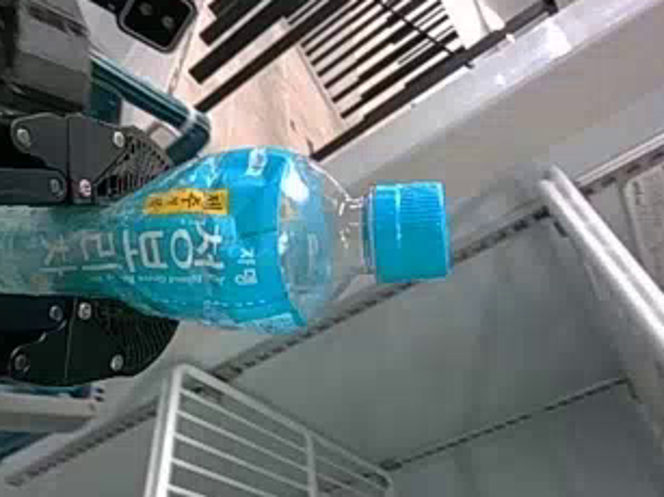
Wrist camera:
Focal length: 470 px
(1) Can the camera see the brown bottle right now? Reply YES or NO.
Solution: NO
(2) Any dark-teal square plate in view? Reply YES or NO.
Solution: NO
(3) Give the pixel coordinates of the blue bottle.
Solution: <236, 243>
